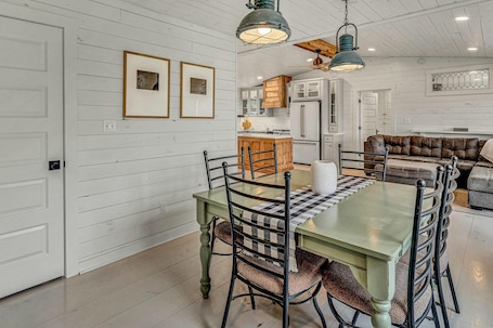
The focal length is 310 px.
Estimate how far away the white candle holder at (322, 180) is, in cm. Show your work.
Opposite edges: (324, 160), (324, 195)
True span ≈ 25.1 cm
Apparent span = 195 - 160 = 35 px
Distance = focal length * true span / apparent span = 310 * 25.1 / 35 = 222.3 cm
